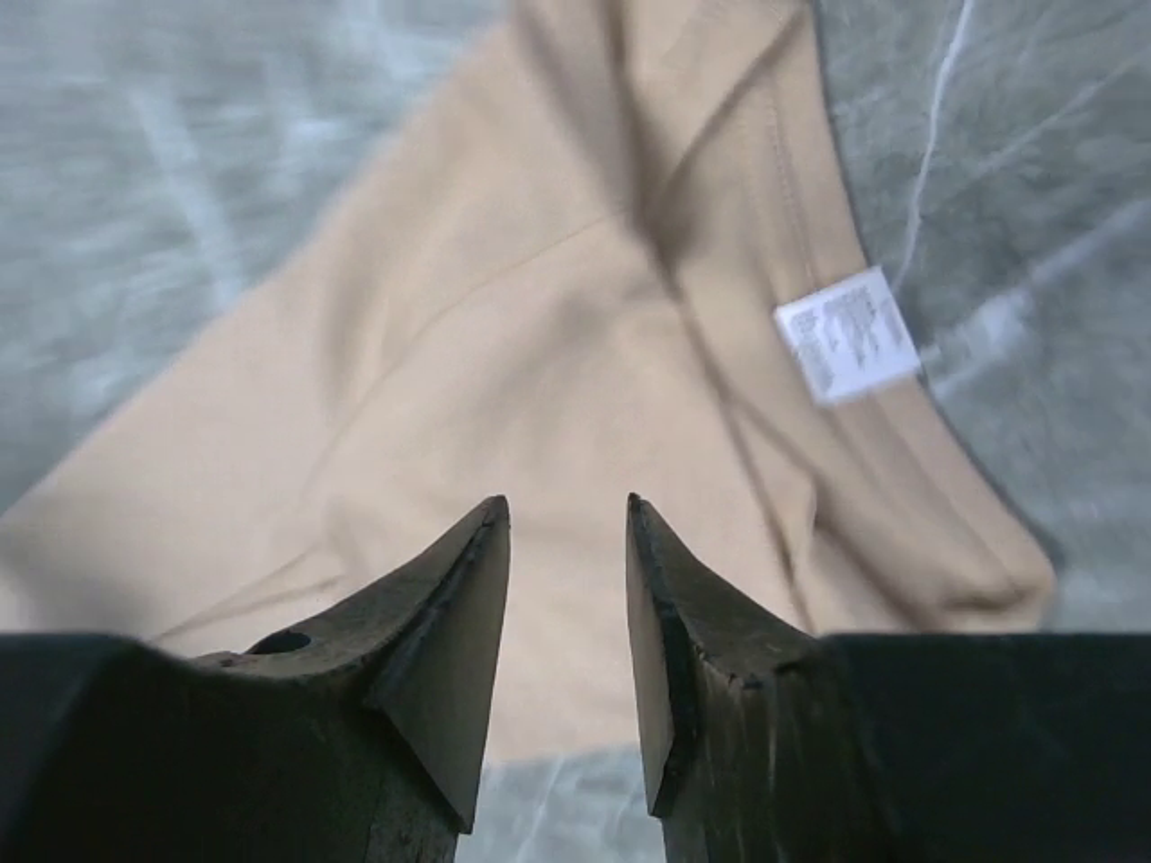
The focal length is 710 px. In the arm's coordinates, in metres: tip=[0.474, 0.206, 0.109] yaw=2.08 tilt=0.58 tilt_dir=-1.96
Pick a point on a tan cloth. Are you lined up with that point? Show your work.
Tan cloth: pixel (526, 313)
Spot straight below the gripper: (683, 375)
Error right in the picture ≈ -0.053 m
Error up in the picture ≈ 0.015 m
Picture right, in the arm's axes = (cos(yaw), sin(yaw)) = (cos(2.08), sin(2.08)) = (-0.487, 0.873)
Picture up, in the arm's axes = (-sin(yaw), cos(yaw)) = (-0.873, -0.487)
Move = error right · picture right + error up · picture up = -0.053 · (-0.487, 0.873) + 0.015 · (-0.873, -0.487) = (0.013, -0.054) m
Target = tip + move = (0.474, 0.206) + (0.013, -0.054) = (0.487, 0.152) m
Distance to move = √(0.013² + (-0.054)²) = 0.056 m
Lined up (within 0.02 m)? 0.056 ≥ 0.02, so no
